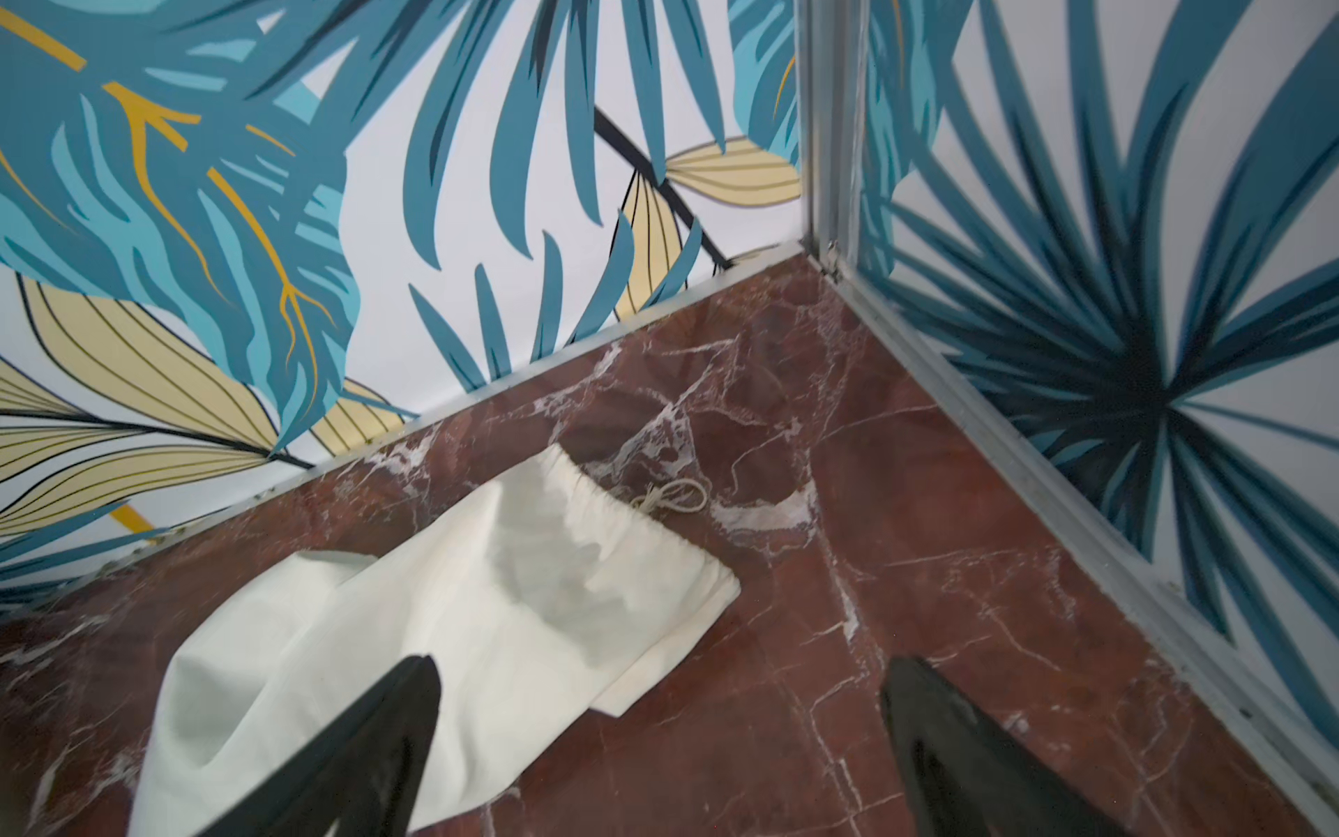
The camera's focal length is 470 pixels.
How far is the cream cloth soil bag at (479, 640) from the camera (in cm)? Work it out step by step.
True span: about 28.0 cm
Endpoints: (140, 782), (699, 549)
Apparent span = sqrt((699 - 140)^2 + (782 - 549)^2) = 606 px
Depth = focal length * true span / apparent span = 470 * 28.0 / 606 = 21.7 cm
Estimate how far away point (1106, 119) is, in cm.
20.1
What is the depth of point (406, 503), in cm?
37.4
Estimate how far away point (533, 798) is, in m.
0.244
